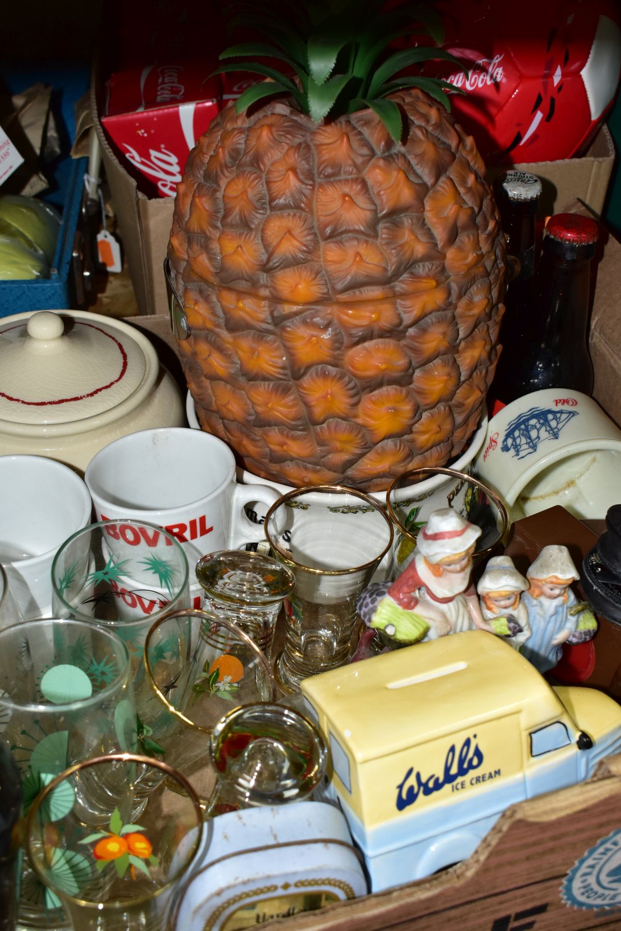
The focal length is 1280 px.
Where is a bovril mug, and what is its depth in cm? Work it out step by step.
Location: (176, 489)
Opposite edges: (92, 459), (262, 528)
Size in the image = √((262 − 92)² + (528 − 459)²) = 183 px
Real size ≈ 9.3 cm
Depth = focal length × real size / size in the image = 1280 × 9.3 / 183 = 65.0 cm
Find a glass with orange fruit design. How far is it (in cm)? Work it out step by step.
Location: (197, 686)
Opposite edges: (173, 786), (212, 612)
Size in the image = √((212 − 173)² + (786 − 612)²) = 178 px
Real size ≈ 8.1 cm
Depth = focal length × real size / size in the image = 1280 × 8.1 / 178 = 58.2 cm
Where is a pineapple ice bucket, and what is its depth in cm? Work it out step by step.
Location: (336, 269)
Opposite edges: (328, 4), (343, 481)
Size in the image = √((343 − 328)² + (481 − 4)²) = 477 px
Real size ≈ 22.2 cm
Depth = focal length × real size / size in the image = 1280 × 22.2 / 477 = 59.6 cm
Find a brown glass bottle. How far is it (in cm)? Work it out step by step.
Location: (521, 251)
Opposite edges: (505, 401), (521, 172)
Size in the image = √((521 − 505)² + (401 − 172)²) = 230 px
Real size ≈ 13.3 cm
Depth = focal length × real size / size in the image = 1280 × 13.3 / 230 = 74.0 cm
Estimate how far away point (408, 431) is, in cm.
62.4
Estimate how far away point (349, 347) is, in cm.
59.2
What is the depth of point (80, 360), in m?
0.673
